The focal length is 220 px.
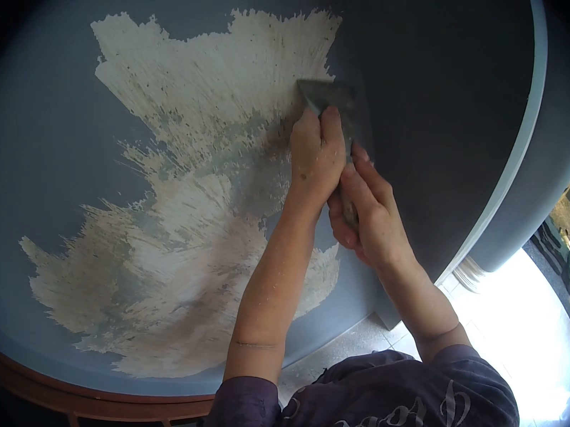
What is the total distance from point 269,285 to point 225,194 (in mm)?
120

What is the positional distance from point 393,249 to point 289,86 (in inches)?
7.73

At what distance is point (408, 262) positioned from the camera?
185 millimetres

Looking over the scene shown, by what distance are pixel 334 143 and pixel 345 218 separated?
0.241 ft

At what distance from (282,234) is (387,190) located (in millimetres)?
112

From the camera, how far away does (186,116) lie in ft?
0.59

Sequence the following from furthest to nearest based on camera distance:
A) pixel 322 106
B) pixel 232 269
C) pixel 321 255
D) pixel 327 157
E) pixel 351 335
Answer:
pixel 351 335 > pixel 321 255 > pixel 232 269 > pixel 322 106 > pixel 327 157

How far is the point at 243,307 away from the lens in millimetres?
255

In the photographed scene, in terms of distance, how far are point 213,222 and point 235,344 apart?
0.17m

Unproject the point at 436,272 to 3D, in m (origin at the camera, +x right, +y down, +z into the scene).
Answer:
(1.123, 0.433, 1.298)

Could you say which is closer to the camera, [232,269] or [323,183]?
[323,183]

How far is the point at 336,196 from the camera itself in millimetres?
213

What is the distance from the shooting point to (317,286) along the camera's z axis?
563 millimetres

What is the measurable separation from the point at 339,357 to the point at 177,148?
5.449 ft

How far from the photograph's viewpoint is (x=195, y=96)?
0.17m

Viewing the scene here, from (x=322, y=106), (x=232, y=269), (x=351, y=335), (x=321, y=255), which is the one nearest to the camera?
(x=322, y=106)

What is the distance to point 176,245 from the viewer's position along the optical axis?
0.885ft

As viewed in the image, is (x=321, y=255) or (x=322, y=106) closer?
(x=322, y=106)

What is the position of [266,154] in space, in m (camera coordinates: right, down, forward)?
(-0.022, -0.070, 0.254)

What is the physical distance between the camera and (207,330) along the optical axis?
453 mm

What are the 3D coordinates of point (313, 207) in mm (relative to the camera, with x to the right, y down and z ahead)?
(27, -6, 207)

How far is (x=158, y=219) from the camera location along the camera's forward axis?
233mm

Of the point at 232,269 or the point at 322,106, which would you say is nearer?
the point at 322,106
